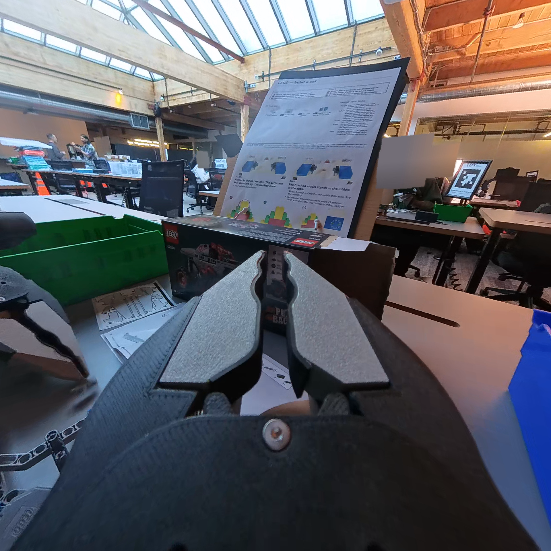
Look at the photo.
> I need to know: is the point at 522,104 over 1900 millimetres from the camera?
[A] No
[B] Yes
B
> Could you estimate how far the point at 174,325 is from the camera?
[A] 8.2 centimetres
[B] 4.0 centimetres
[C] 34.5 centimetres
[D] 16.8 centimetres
A
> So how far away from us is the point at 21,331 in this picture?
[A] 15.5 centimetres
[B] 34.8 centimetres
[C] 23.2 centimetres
C
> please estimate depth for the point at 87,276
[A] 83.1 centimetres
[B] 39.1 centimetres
B
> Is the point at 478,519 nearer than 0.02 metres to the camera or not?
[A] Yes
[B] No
B
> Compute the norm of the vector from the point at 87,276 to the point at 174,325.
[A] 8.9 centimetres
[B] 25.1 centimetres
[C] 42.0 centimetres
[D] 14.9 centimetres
C
